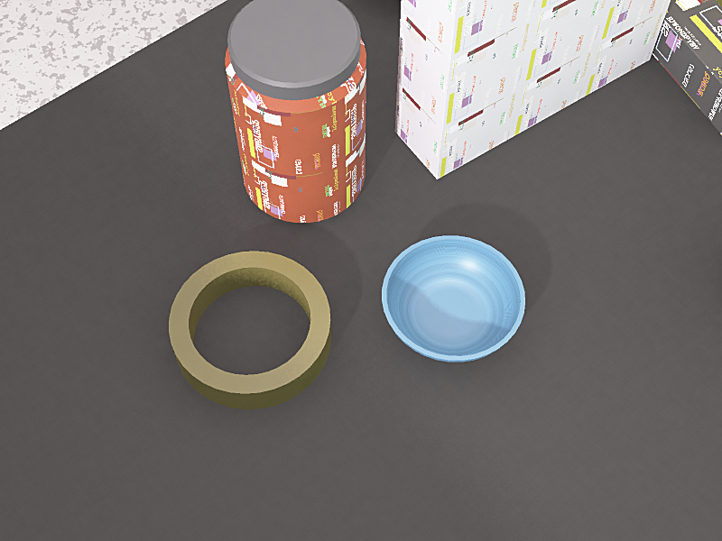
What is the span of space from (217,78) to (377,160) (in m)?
0.14

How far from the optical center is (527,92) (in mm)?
713

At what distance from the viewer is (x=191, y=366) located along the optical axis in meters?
0.63

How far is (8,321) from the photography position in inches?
26.48

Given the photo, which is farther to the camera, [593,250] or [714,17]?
[714,17]

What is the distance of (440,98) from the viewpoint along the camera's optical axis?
66.2cm

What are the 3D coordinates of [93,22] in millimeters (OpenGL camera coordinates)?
(-432, 400, -1678)

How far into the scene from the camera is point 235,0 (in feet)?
2.69

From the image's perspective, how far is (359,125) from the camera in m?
0.65

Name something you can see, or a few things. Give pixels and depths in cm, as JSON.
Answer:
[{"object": "bowl", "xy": [453, 298], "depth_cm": 67.7}]

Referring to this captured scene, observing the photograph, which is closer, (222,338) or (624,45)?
(222,338)

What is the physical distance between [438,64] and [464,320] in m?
0.16

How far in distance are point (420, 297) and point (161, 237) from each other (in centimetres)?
18.1

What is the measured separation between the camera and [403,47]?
0.67m

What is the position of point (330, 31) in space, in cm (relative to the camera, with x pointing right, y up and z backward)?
(-1.8, 14.1, -61.1)

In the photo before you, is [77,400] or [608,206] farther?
[608,206]

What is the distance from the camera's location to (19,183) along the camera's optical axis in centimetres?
72.9

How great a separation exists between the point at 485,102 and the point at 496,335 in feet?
0.51
